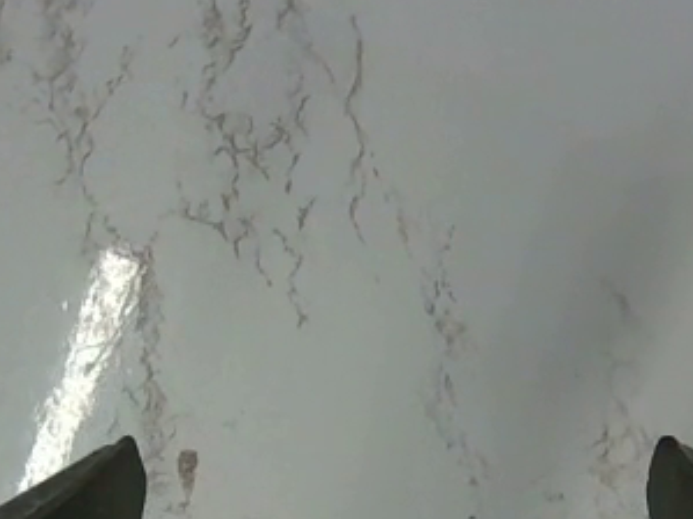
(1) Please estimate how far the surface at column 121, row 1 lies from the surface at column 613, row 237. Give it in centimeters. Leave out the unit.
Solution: 17.3
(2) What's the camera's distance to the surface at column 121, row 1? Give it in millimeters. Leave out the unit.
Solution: 301
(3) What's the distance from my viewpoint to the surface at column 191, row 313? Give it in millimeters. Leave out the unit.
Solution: 298
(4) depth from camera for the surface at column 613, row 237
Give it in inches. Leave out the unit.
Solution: 11.1
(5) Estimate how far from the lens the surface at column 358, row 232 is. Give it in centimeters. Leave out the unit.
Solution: 29.2
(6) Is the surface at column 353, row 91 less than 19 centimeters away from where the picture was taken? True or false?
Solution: False
